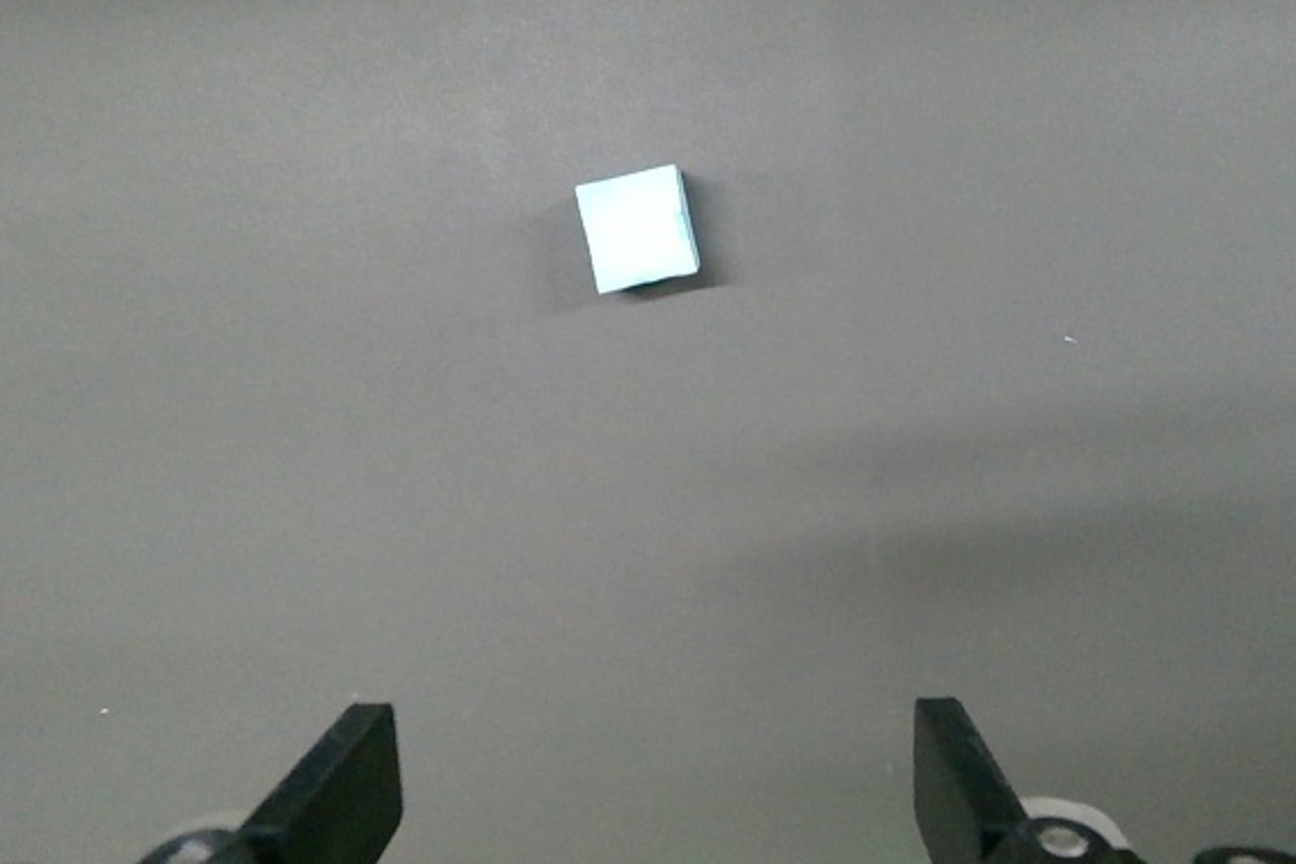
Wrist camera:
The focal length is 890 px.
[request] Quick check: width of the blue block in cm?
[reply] 6.2 centimeters
